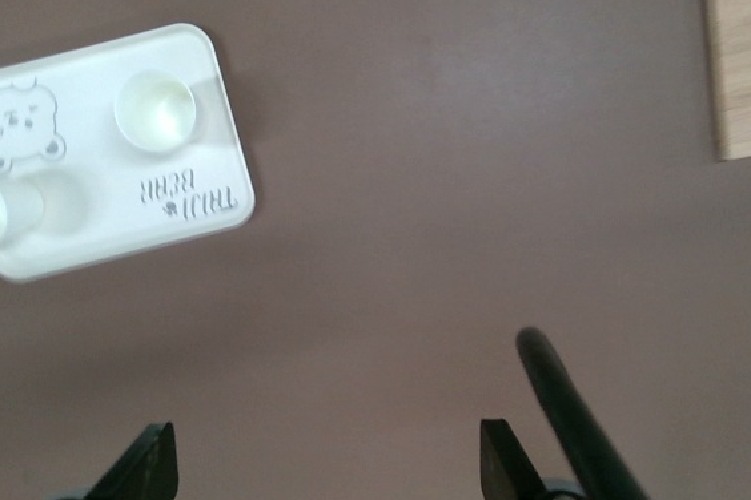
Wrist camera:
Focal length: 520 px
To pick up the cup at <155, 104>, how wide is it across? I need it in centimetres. About 8.1 cm
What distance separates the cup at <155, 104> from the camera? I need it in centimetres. About 55.4 cm
